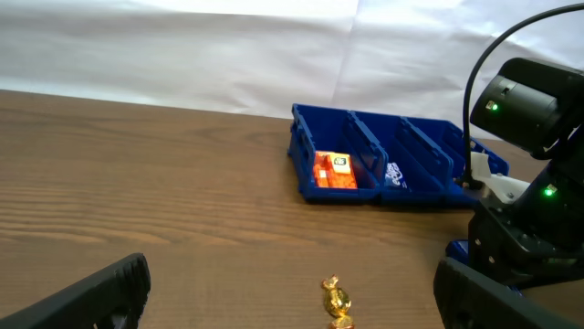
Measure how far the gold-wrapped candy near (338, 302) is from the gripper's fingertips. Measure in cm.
Something like 20.0 cm.
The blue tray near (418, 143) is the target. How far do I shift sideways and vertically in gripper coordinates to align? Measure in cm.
It's 18.0 cm right and 9.8 cm down.
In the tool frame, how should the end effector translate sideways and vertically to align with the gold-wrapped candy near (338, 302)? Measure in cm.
Move 4.0 cm right and 15.7 cm down.
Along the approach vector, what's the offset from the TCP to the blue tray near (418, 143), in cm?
36.2 cm from the fingertips.
